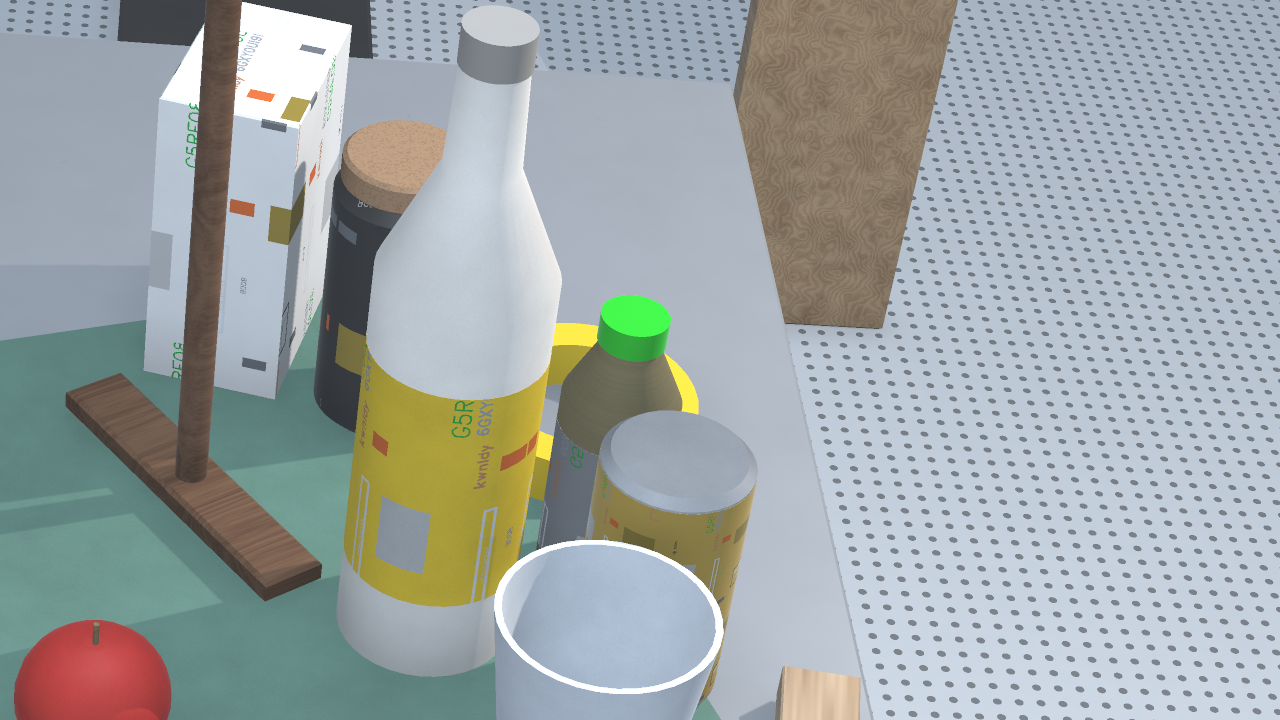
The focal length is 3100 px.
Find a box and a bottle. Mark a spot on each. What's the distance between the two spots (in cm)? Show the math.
Box: pixel (261, 197), depth: about 139.9 cm
Bottle: pixel (453, 378), depth: about 123.1 cm
Offset across the image: about 12.6 cm
Depth offset = 139.9 - 123.1 = 16.8 cm
Straight-line distance = sqrt(offset across the image^2 + depth offset^2) = sqrt(12.6^2 + 16.8^2) = 21.0 cm
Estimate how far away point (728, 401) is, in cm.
151.7
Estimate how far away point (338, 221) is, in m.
1.39
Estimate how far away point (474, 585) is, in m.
1.30
